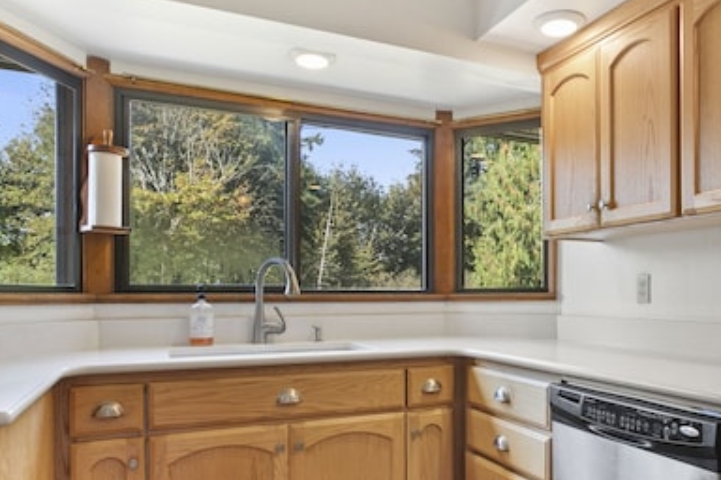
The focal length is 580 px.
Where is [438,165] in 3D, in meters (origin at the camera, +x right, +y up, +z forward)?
(0.41, 0.37, 2.97)

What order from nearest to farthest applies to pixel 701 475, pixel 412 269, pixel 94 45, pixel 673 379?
pixel 701 475 < pixel 673 379 < pixel 94 45 < pixel 412 269

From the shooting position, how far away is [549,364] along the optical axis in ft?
5.58

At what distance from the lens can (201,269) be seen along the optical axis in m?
2.65

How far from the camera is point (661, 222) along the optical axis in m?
1.77

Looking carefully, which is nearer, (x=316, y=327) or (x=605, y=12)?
(x=605, y=12)

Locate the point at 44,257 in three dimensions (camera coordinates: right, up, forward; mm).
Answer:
(-1165, -80, 2359)

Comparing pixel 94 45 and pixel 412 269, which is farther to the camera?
pixel 412 269

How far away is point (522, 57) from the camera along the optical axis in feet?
7.94

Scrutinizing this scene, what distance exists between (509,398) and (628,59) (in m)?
1.21

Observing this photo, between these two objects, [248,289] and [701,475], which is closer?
[701,475]

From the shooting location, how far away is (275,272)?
2.72m

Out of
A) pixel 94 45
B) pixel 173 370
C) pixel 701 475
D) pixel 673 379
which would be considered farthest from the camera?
pixel 94 45

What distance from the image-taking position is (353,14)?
7.26ft

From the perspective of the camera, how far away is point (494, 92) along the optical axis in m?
2.76

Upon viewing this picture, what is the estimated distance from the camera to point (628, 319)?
7.05 ft

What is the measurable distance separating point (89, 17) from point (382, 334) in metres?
1.69

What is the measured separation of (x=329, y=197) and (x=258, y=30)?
0.87 metres

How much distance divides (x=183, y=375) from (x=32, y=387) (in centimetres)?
48

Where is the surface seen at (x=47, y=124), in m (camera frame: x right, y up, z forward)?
(-1.16, 0.42, 2.42)

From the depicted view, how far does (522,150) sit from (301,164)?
1087 millimetres

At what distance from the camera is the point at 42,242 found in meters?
2.36

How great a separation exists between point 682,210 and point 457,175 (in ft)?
4.64
